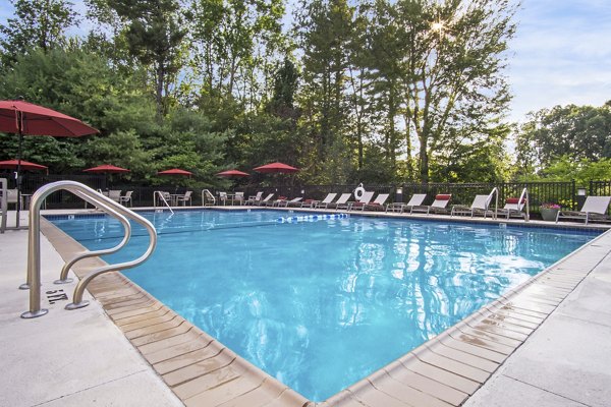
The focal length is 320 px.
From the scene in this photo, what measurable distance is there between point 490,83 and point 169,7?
20679 millimetres

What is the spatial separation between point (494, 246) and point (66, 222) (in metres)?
12.8

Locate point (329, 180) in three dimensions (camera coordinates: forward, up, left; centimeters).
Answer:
(1900, 134, -140)

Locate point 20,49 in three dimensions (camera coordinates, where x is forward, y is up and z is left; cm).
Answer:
(2261, 1076, 1985)

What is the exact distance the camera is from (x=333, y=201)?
1677 cm

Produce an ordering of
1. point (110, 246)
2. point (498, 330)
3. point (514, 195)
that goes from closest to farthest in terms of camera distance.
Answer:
point (498, 330), point (110, 246), point (514, 195)

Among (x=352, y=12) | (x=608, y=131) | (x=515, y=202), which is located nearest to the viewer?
(x=515, y=202)

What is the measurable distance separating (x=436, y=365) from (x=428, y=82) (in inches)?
797

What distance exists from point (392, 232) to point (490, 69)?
1387 cm

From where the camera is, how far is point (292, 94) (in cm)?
2275

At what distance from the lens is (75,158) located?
1622 cm

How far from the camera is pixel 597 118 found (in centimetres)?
3153

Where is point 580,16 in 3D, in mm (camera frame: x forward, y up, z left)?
(10727, 6183, -9115)

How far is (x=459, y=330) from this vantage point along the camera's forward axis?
224 cm

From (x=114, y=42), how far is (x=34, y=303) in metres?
29.5

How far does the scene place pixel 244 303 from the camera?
3.78 metres

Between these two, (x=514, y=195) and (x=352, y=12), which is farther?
(x=352, y=12)

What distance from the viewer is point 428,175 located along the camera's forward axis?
19156 millimetres

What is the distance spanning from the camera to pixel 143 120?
18688 millimetres

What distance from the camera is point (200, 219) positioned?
12.7m

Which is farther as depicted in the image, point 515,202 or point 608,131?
point 608,131

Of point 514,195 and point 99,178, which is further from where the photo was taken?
point 99,178

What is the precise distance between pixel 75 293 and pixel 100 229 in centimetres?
807
